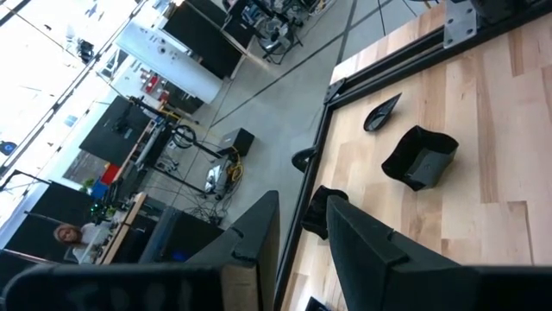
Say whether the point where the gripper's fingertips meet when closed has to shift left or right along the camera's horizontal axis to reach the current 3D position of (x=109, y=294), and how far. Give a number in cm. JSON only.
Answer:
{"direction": "left", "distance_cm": 3.3}

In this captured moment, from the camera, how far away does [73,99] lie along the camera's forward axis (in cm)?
432.2

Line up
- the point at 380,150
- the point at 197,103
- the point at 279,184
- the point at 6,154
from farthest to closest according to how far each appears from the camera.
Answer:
the point at 197,103 > the point at 6,154 > the point at 279,184 > the point at 380,150

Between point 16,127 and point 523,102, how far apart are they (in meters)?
5.455

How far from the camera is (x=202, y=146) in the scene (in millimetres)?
3633

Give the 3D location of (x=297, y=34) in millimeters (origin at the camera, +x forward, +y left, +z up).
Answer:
(4368, -295, 1941)

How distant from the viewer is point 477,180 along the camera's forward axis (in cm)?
34.9

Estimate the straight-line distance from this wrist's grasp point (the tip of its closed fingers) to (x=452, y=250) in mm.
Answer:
312

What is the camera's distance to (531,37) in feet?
1.271

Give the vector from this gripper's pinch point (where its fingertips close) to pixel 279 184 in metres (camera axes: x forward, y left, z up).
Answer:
(2.450, 0.004, -0.222)

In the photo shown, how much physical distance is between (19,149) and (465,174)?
535.3 cm

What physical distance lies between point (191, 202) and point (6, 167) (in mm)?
2721

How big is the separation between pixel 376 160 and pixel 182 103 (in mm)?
5564

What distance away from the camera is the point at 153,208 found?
289.1cm

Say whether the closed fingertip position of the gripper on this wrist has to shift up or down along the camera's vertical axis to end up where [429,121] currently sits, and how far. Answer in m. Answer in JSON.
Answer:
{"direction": "up", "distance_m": 0.079}

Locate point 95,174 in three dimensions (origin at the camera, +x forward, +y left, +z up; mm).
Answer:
(4207, 2781, -257)

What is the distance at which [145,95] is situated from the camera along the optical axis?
5.064 m

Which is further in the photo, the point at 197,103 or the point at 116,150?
the point at 197,103

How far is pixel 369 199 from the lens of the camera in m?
0.471

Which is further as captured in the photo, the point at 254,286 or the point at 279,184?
the point at 279,184

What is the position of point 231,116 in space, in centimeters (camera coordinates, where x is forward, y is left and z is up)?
(478.1, 80.0, 71.4)

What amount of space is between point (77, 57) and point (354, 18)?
13.735 feet

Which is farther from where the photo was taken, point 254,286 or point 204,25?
point 204,25

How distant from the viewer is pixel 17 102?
3.950 metres

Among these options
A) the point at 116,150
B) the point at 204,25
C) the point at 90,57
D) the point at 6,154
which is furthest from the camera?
the point at 204,25

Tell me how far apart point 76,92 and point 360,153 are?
516.1 centimetres

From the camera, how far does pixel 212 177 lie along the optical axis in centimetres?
351.2
